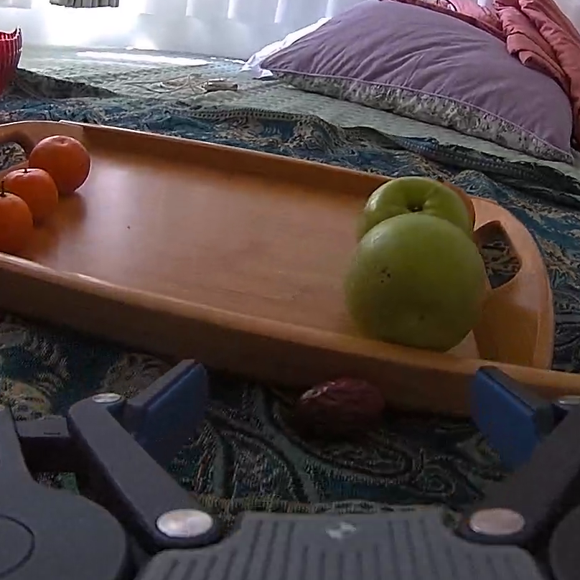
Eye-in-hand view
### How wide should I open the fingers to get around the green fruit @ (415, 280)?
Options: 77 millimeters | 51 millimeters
51 millimeters

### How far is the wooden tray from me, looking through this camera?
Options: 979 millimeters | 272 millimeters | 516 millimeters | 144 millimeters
272 millimeters

